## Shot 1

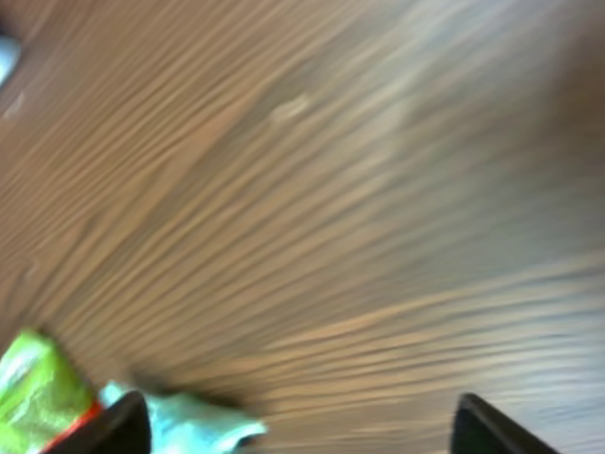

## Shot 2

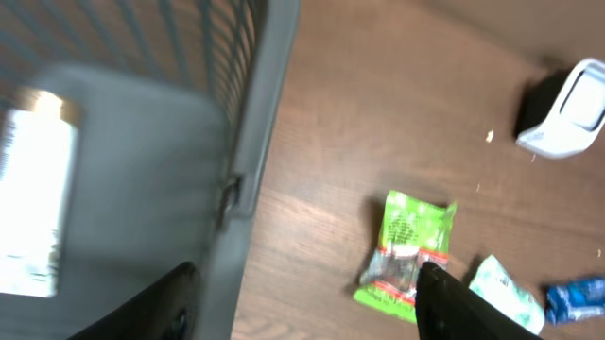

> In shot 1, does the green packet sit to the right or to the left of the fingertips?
Left.
